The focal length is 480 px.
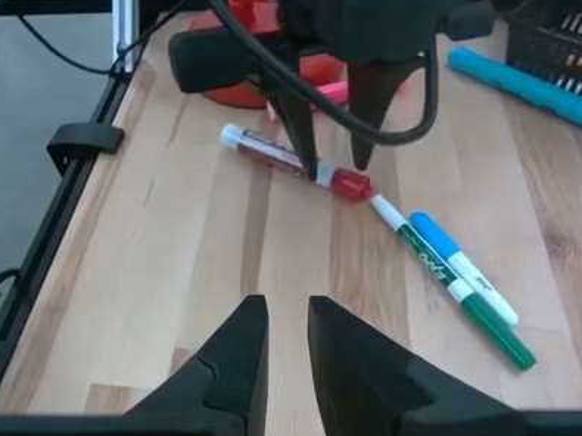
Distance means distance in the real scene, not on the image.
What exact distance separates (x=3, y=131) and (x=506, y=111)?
176.9 centimetres

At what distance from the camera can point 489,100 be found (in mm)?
403

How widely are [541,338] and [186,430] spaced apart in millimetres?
287

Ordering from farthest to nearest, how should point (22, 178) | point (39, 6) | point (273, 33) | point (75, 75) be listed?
point (75, 75) > point (22, 178) > point (39, 6) > point (273, 33)

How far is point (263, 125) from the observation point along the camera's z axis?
388 millimetres

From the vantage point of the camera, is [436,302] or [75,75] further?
[75,75]

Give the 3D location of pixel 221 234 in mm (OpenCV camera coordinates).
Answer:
(-47, 11, 320)

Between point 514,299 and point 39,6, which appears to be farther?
point 39,6

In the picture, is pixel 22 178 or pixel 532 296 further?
pixel 22 178

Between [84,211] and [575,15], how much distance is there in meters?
0.45

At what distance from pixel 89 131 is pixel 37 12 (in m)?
0.24

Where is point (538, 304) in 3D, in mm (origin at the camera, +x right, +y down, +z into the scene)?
(142, 50, 289)

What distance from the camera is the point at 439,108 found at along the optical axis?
39.9 cm

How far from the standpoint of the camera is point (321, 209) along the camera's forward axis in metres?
0.33

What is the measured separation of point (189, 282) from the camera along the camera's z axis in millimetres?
297

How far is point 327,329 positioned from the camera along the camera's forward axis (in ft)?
0.29

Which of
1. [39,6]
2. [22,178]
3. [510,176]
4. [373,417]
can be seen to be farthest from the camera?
[22,178]

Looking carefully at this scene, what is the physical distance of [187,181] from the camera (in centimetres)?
35.0

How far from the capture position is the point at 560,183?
347 millimetres

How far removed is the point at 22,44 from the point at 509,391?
2332mm

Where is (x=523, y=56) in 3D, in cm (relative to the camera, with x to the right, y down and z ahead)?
(18.0, -12.6, 39.6)

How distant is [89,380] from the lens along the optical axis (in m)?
0.26

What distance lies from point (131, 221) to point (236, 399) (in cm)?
28.7
